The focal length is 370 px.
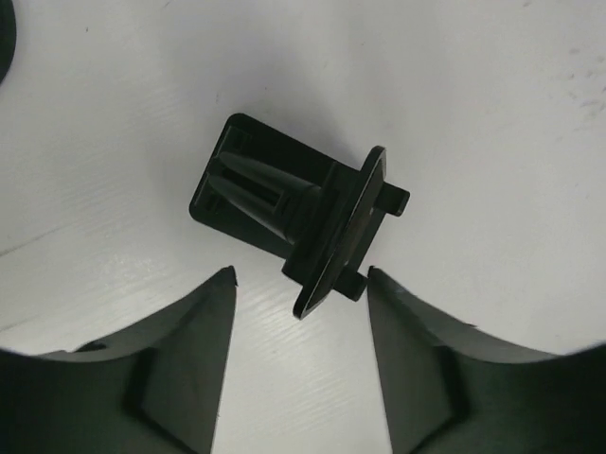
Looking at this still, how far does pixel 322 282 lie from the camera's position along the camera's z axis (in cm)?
14.5

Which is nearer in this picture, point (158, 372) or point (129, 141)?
point (158, 372)

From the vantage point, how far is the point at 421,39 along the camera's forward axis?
0.765ft

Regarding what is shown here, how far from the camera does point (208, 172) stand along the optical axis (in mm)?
211

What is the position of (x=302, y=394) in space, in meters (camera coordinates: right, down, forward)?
(-0.002, 0.113, 0.259)

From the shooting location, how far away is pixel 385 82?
23.4 cm

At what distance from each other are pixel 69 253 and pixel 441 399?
22.7 centimetres

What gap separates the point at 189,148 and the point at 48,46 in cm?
9.1

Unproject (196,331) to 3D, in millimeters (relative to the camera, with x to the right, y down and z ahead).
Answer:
(-28, 25, 95)

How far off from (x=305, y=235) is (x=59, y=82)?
16.9 cm

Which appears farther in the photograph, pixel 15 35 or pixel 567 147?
pixel 567 147

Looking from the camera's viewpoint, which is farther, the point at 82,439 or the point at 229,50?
the point at 229,50

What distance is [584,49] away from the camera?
25.2 cm

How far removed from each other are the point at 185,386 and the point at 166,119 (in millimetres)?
174

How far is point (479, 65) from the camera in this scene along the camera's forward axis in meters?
0.24

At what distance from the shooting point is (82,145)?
0.697ft

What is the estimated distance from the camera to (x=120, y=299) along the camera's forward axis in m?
0.23

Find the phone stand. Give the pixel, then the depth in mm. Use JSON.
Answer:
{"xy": [284, 212], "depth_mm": 166}
